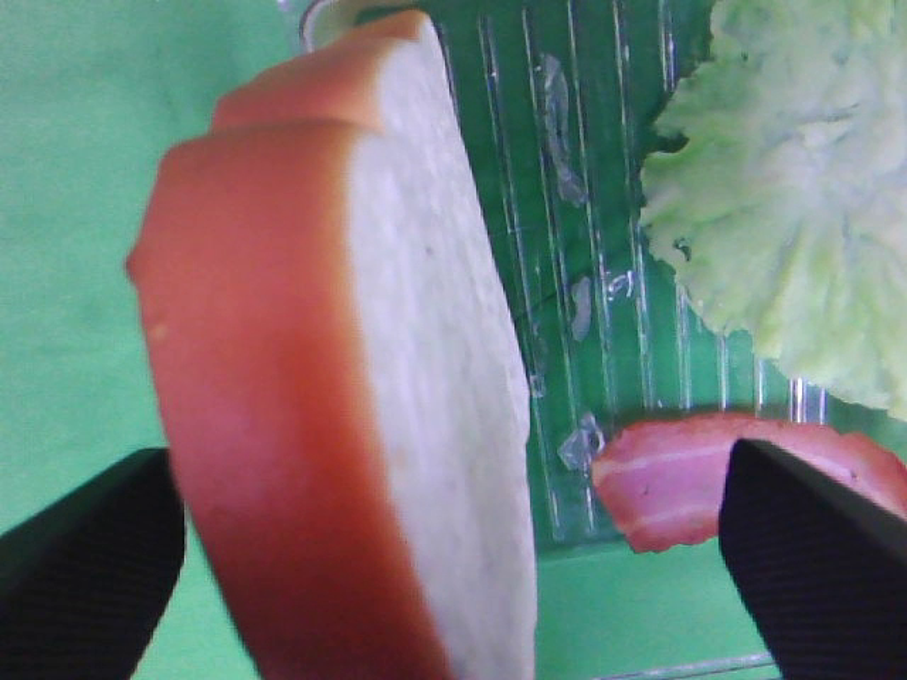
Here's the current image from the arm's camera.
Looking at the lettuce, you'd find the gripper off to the left in this shot.
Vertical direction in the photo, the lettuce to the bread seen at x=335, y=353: down.
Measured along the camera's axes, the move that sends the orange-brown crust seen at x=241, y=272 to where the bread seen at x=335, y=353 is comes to 8 millimetres to the right, 7 millimetres down and 1 millimetre forward.
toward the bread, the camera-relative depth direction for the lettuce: closer
